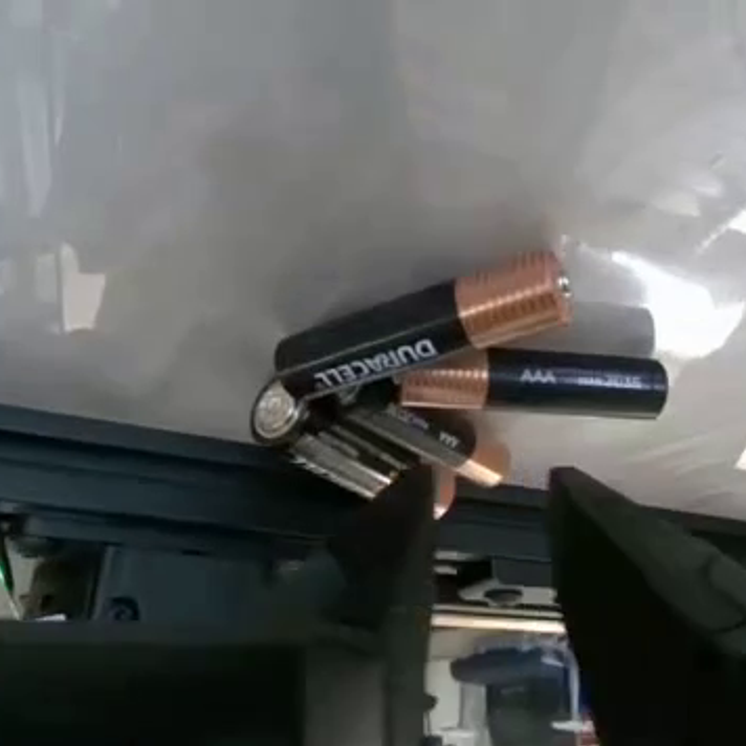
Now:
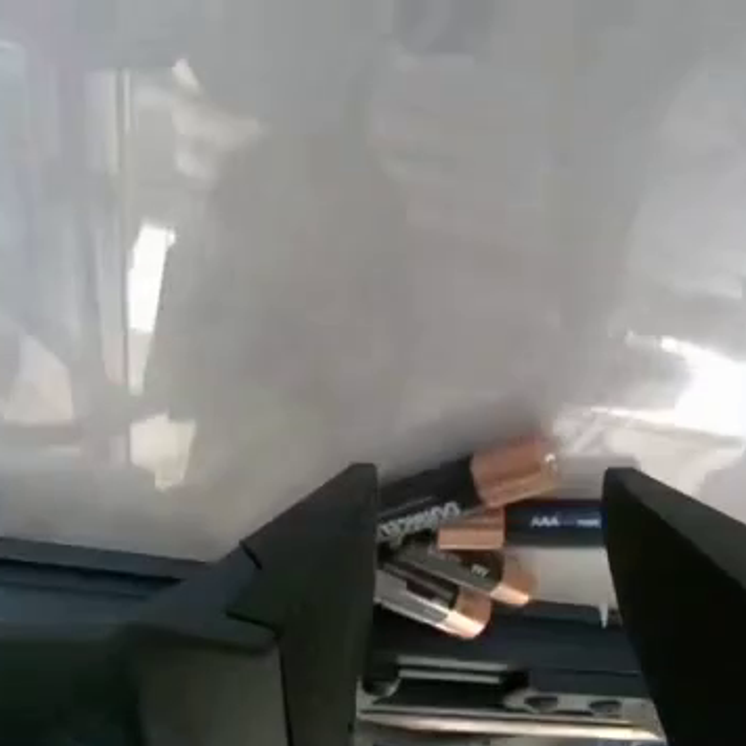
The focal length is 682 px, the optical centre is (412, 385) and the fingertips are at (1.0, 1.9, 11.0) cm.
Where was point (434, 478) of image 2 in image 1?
[402, 310]
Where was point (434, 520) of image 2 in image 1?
[401, 364]
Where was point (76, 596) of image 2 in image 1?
out of view
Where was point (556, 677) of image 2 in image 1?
[521, 569]
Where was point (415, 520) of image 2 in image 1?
[376, 363]
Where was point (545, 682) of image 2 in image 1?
[509, 573]
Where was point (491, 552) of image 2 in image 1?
[466, 413]
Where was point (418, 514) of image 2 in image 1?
[379, 355]
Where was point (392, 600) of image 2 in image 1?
[339, 472]
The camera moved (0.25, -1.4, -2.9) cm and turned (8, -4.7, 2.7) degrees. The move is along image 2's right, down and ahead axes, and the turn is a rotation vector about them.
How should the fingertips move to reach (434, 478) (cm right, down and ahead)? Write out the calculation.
Match in image 1: (402, 310)
Lens distortion: small
Corrected for the turn = (402, 310) rotated by (-8, 4.7, -2.7) degrees = (457, 405)
Parallax in y = 405 − 478 = -73 px
Pixels from centre = 405 − 385 = 20 px
Depth = (focal length × move down − pixels from centre × move ahead) ÷ parallax = (682 × (-1.4) − 20 × (-2.9)) ÷ (-73) = (-954.8 − (-58)) ÷ (-73) = -896.8 ÷ (-73) = 12.3 cm
Right of the camera = (x − centre x) × depth ÷ focal length = (434 − 412) × 12.3 ÷ 682 = 0.4 cm
Down from the camera = (y − centre y) × depth ÷ focal length = (478 − 385) × 12.3 ÷ 682 = 1.7 cm
Offset = (right, down, depth) − fingertips = (0.4, 1.7, 12.3) − (1.0, 1.9, 11.0) = (-0.6, -0.2, 1.3) cm
Would closing now pinch that exact spot? maybe
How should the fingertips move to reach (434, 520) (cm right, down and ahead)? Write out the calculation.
Match in image 1: (401, 364)
Lens distortion: small
Corrected for the turn = (401, 364) rotated by (-8, 4.7, -2.7) degrees = (458, 459)
Parallax in y = 459 − 520 = -61 px
Pixels from centre = 459 − 385 = 74 px
Depth = (focal length × move down − pixels from centre × move ahead) ÷ parallax = (682 × (-1.4) − 74 × (-2.9)) ÷ (-61) = (-954.8 − (-214.6)) ÷ (-61) = -740.2 ÷ (-61) = 12.1 cm
Right of the camera = (x − centre x) × depth ÷ focal length = (434 − 412) × 12.1 ÷ 682 = 0.4 cm
Down from the camera = (y − centre y) × depth ÷ focal length = (520 − 385) × 12.1 ÷ 682 = 2.4 cm
Offset = (right, down, depth) − fingertips = (0.4, 2.4, 12.1) − (1.0, 1.9, 11.0) = (-0.6, 0.5, 1.1) cm
Would closing now pinch that exact spot? maybe
